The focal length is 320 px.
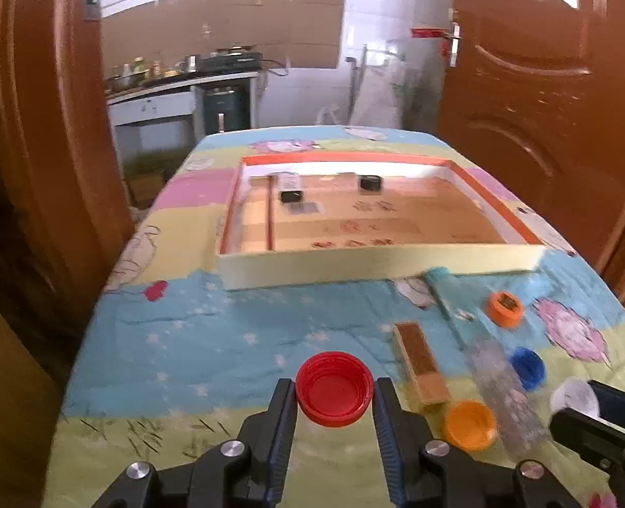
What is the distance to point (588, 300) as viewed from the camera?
23.8cm

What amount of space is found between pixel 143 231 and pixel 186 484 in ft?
0.989

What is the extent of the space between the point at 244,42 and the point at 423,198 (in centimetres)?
201.5

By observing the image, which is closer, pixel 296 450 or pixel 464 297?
pixel 296 450

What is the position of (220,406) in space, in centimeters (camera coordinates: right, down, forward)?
(-5.4, 8.4, 16.1)

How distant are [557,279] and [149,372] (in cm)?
37.7

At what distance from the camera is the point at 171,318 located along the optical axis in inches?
8.44

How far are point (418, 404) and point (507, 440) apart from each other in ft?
0.197

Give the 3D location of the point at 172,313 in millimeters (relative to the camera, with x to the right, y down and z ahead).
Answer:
(-105, 41, 219)

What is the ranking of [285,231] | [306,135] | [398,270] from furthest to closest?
[306,135], [285,231], [398,270]

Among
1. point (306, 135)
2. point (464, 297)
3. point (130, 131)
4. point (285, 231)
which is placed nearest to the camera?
point (464, 297)

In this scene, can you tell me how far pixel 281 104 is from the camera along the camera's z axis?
77.27 inches

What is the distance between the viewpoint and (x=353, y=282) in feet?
0.823

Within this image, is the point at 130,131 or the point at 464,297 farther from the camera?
the point at 130,131

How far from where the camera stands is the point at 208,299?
0.761ft

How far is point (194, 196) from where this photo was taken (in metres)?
0.381

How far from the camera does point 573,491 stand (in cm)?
9.8

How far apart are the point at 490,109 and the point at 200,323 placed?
972 mm

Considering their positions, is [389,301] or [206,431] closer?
[206,431]

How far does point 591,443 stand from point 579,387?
0.040m

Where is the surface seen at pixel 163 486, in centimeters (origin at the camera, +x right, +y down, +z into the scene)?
(-4.1, 5.8, 6.0)

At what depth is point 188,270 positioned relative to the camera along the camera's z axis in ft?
0.852

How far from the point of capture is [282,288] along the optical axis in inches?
9.61
